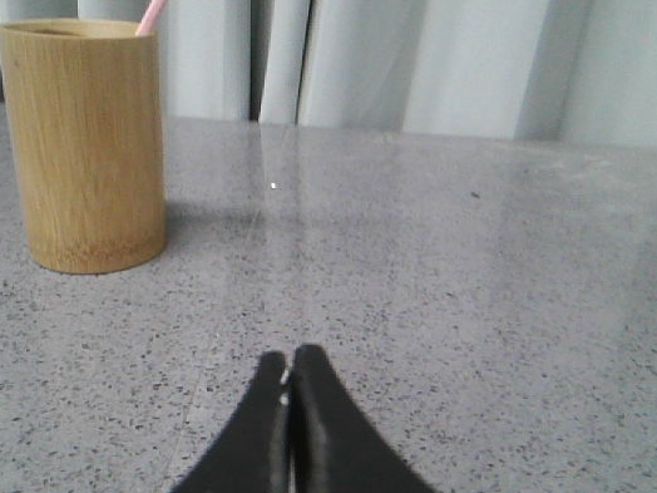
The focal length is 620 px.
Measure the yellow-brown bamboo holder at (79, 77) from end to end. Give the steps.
True size ≈ 14.7 cm
Edge pixels: (75, 20), (90, 273)
Size in the image = √((90 - 75)² + (273 - 20)²) = 253 px
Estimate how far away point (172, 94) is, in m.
0.70
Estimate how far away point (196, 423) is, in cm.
24.2
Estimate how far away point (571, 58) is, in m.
0.67
